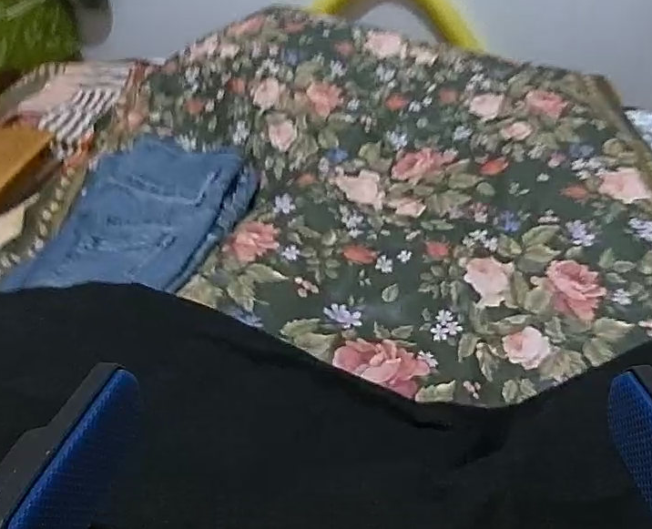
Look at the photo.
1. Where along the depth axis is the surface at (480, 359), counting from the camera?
372 millimetres.
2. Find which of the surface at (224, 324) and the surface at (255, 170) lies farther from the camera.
The surface at (255, 170).
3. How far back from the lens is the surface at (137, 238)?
510 millimetres.
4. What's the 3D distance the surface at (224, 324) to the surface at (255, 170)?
277 millimetres.
